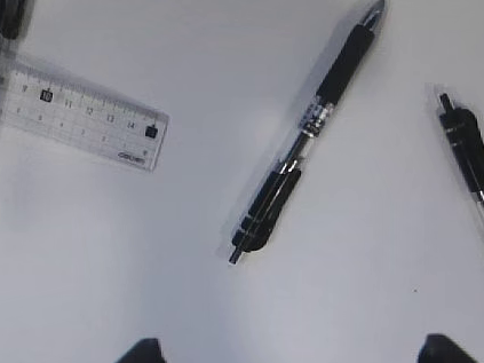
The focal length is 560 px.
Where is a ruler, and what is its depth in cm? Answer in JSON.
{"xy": [58, 107], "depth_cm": 27.2}
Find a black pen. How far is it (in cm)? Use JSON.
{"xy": [458, 119], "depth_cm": 27.7}
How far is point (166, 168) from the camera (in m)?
0.283
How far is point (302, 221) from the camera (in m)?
0.291
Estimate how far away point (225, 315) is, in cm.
29.6
